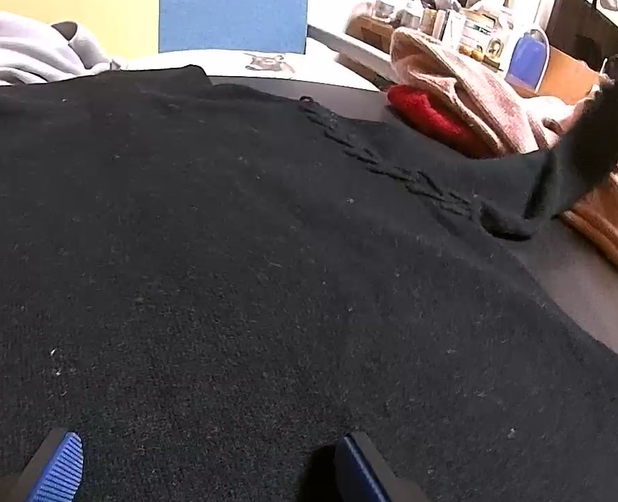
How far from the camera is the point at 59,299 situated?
0.450 ft

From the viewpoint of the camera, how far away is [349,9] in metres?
1.26

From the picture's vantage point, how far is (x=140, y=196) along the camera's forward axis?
0.640 ft

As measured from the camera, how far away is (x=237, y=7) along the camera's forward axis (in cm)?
83.5

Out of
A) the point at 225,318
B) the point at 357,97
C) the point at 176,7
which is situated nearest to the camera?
the point at 225,318

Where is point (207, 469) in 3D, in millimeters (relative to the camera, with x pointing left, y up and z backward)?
(27, -62, -107)

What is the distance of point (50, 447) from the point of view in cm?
8.1

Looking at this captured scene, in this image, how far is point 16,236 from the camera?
156mm

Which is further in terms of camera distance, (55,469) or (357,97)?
(357,97)

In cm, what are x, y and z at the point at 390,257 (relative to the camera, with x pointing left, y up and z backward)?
(-3.9, -0.2, -20.3)

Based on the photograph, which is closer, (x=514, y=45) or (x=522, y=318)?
(x=522, y=318)

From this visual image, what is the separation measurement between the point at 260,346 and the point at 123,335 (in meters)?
0.05

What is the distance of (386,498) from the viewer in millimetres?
79

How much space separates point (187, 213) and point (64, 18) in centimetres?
76.3

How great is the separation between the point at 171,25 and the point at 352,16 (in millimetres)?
740

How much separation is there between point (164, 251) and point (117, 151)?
0.10 meters

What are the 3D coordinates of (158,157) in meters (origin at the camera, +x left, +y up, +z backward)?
(0.082, 0.055, -0.227)

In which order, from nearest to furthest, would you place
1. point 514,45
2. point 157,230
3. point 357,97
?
point 157,230
point 357,97
point 514,45

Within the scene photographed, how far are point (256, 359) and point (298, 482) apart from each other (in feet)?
0.15

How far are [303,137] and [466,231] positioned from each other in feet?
0.41

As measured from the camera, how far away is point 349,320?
0.540 feet

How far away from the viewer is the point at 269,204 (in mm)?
213
